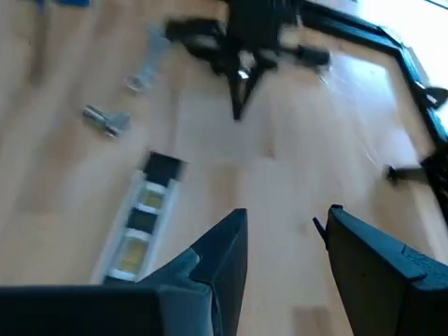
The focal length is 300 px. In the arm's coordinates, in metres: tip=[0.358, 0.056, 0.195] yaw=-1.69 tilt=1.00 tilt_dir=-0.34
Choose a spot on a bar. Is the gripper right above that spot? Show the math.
Bar: pixel (139, 227)
Going straight down, the gripper lands at: (196, 313)
Error right in the image ~ -0.065 m
Error up in the image ~ 0.068 m
Image right, in the arm's axes = (cos(yaw), sin(yaw)) = (cos(-1.69), sin(-1.69)) = (-0.119, -0.993)
Image up, in the arm's axes = (-sin(yaw), cos(yaw)) = (0.993, -0.119)
Move = error right * image right + error up * image up = -0.065 * (-0.119, -0.993) + 0.068 * (0.993, -0.119) = (0.075, 0.056) m
Goal = tip + move = (0.358, 0.056) + (0.075, 0.056) = (0.433, 0.112) m
Distance to move = sqrt(0.075**2 + 0.056**2) = 0.094 m
Lined up (within 0.02 m)? 0.094 >= 0.02, so no
